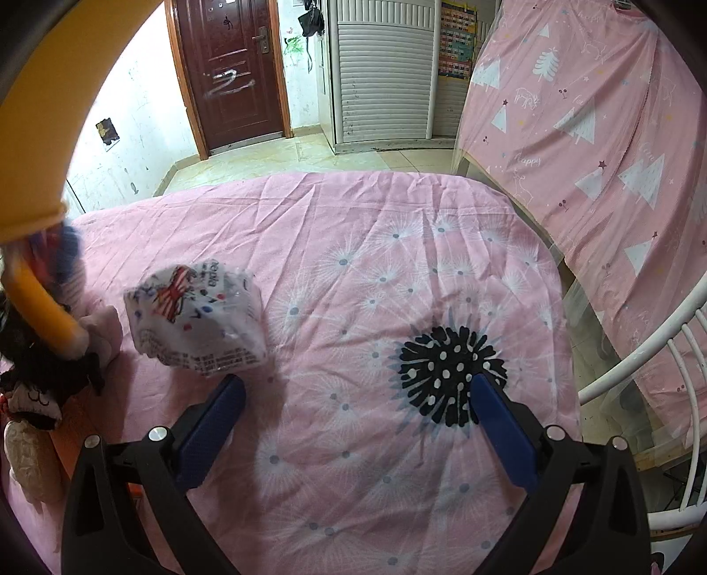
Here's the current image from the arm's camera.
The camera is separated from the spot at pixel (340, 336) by 4.9 inches.
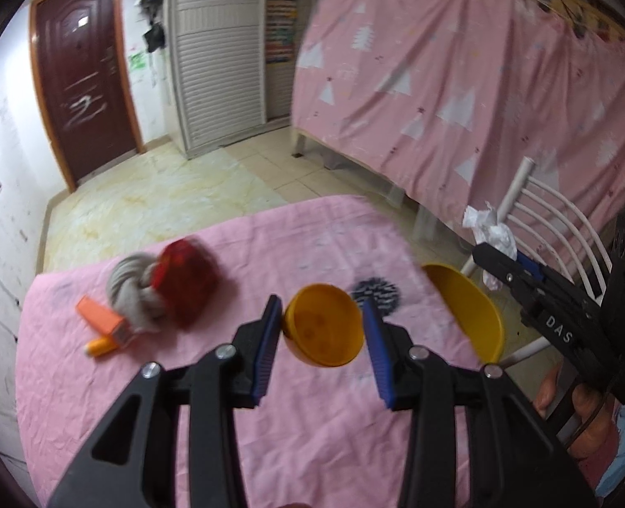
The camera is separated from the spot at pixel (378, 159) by 52.0 inches.
